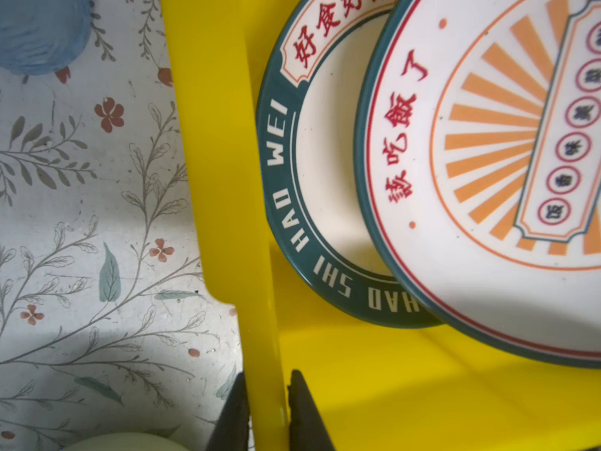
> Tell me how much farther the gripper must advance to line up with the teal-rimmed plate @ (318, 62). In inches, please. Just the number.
3.9
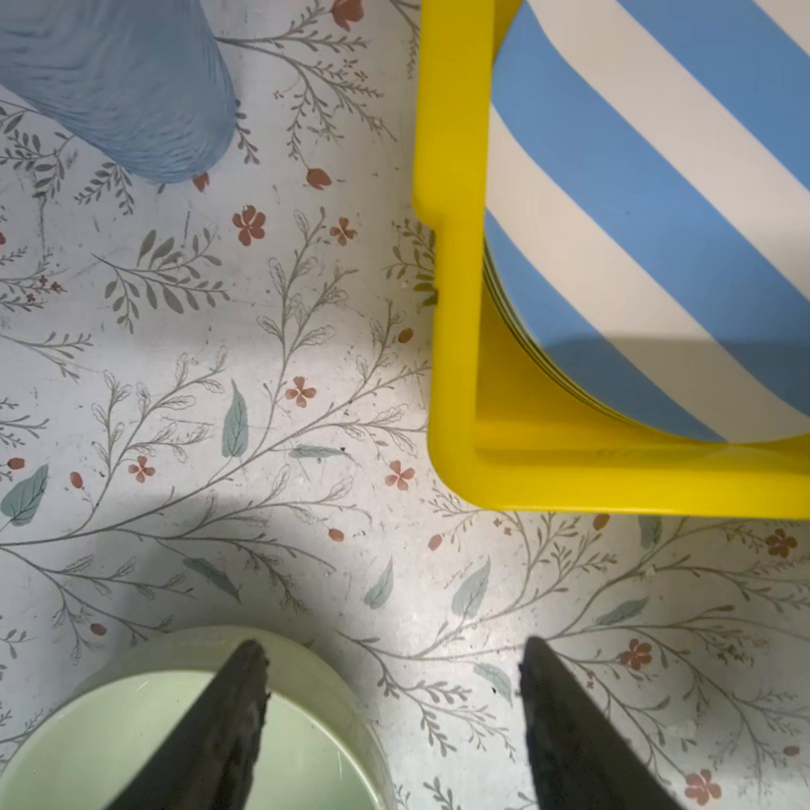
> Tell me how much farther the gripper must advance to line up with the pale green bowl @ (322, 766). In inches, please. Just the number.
2.7
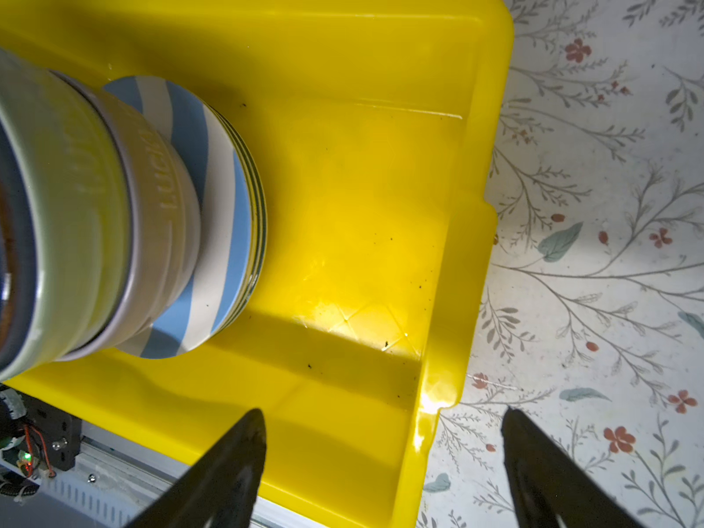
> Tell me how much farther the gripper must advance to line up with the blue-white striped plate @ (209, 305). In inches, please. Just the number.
4.9
